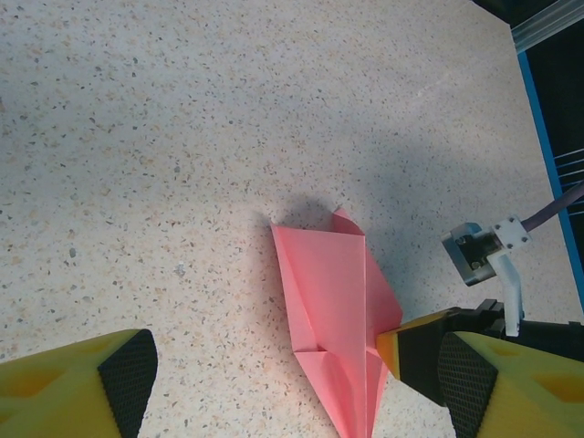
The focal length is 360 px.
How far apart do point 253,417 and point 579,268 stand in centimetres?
64.5

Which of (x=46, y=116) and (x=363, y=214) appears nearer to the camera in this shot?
(x=46, y=116)

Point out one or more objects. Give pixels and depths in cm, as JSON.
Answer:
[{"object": "plane", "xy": [333, 311], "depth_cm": 26.9}]

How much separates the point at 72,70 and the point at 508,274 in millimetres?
312

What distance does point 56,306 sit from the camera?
197 millimetres

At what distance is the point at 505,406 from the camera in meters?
0.066

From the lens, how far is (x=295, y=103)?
1.076 ft

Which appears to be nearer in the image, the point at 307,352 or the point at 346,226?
the point at 307,352

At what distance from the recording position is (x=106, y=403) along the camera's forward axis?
2.80 inches

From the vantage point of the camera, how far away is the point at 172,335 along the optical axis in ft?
0.744

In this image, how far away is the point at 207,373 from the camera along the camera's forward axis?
234mm

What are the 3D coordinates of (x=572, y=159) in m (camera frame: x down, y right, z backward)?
(-0.110, 0.521, -0.652)

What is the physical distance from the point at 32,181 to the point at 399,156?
0.334 meters

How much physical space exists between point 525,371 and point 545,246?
0.599 m

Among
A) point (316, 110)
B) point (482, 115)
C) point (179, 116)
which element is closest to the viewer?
point (179, 116)

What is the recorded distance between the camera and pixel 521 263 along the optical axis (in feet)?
1.636

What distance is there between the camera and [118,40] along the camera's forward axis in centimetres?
24.9

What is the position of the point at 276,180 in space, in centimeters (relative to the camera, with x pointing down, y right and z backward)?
(-3.2, -1.3, -29.7)
